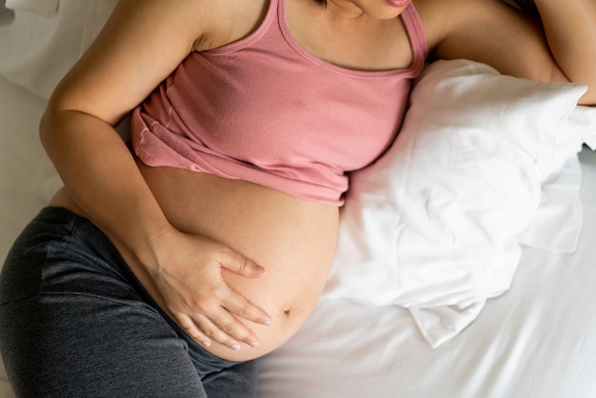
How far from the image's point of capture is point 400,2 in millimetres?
947

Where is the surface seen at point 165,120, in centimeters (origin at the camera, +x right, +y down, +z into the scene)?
(-23, -14, 107)

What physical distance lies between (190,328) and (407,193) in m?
0.44

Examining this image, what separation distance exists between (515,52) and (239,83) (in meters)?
0.51

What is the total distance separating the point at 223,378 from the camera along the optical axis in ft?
3.65

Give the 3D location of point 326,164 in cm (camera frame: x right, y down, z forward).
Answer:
(5, -6, 110)

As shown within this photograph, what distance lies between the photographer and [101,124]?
102 cm

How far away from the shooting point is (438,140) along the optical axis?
1075 mm

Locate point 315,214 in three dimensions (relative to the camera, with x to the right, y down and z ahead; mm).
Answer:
(31, 28, 1095)

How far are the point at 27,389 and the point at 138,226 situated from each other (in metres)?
0.28

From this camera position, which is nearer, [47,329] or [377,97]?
[47,329]

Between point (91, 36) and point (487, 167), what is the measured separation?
834 millimetres

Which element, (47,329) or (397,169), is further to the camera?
(397,169)

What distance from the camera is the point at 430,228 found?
111cm

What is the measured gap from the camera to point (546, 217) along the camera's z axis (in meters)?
1.16

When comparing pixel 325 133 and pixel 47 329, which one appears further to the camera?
pixel 325 133

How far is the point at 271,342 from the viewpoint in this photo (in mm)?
1065

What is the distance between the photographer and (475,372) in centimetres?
105

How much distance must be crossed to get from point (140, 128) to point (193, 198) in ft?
0.53

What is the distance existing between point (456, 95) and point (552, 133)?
0.57ft

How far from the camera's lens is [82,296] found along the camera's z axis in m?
0.94
